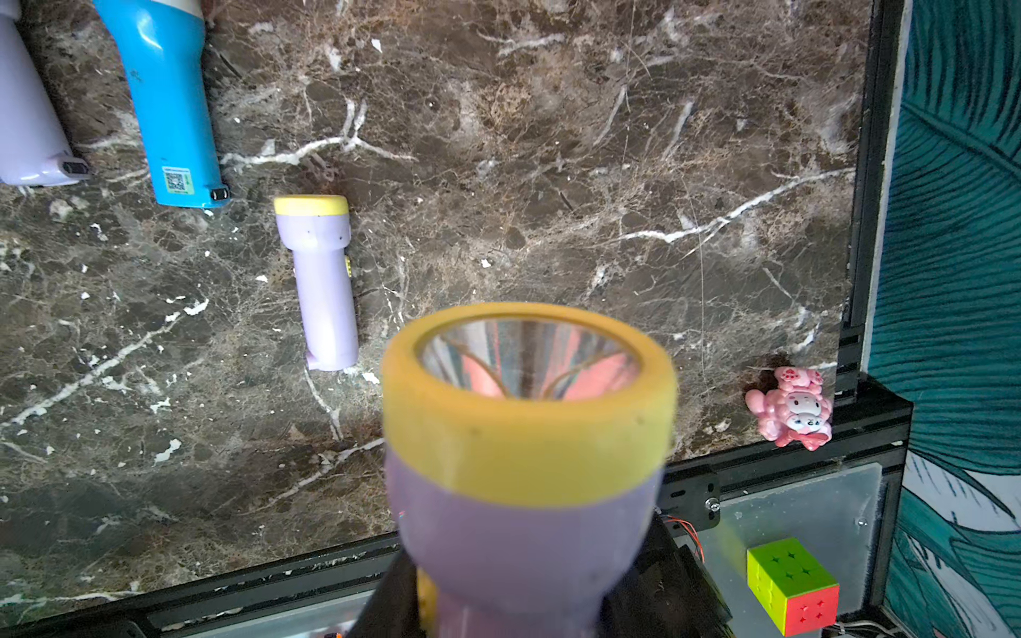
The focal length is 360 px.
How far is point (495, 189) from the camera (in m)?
0.279
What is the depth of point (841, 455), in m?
0.386
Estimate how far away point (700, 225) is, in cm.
30.0
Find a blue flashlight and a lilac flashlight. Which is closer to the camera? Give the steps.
Blue flashlight: at (157, 30), depth ≈ 20.3 cm
Lilac flashlight: at (314, 222), depth ≈ 23.5 cm
Compare the depths: 20.3 < 23.5
Closer: blue flashlight
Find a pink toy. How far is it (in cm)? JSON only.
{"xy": [792, 410], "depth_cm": 31.9}
